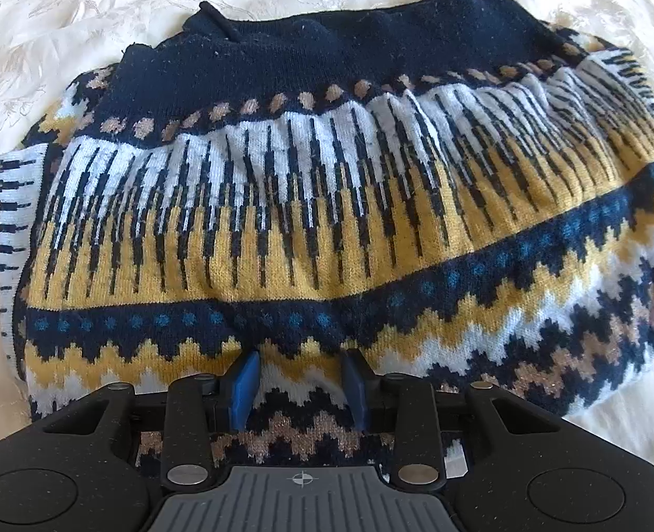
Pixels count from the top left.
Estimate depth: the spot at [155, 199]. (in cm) 16.7
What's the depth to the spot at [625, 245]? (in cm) 15.6
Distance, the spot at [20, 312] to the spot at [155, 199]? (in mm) 91
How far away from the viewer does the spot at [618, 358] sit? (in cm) 13.6
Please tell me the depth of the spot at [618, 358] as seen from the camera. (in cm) 13.6
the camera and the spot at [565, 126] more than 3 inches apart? Yes
